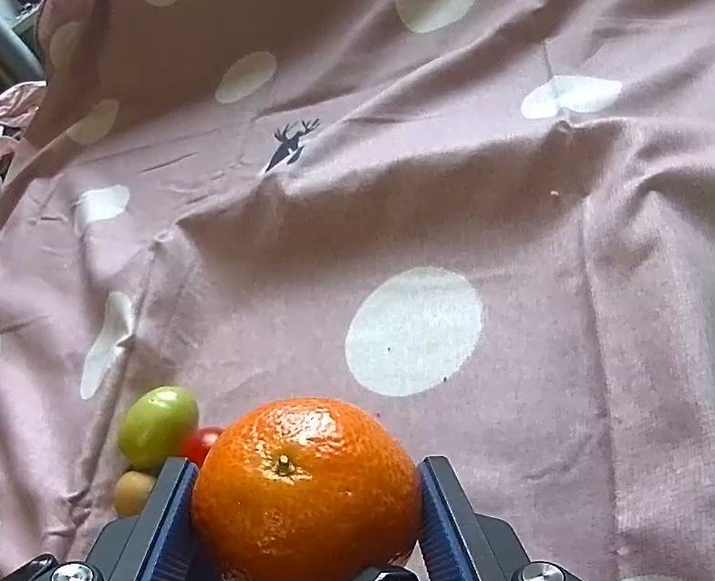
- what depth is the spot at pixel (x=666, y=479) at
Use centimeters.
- 15.8 cm
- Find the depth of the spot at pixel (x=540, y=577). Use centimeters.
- 7.6 cm
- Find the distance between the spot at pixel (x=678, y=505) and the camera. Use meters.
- 0.147 m
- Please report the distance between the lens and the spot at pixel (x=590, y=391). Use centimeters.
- 20.3 cm
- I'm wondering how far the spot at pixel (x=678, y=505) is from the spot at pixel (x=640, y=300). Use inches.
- 3.3 in
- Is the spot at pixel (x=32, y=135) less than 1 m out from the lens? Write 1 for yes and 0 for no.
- 1
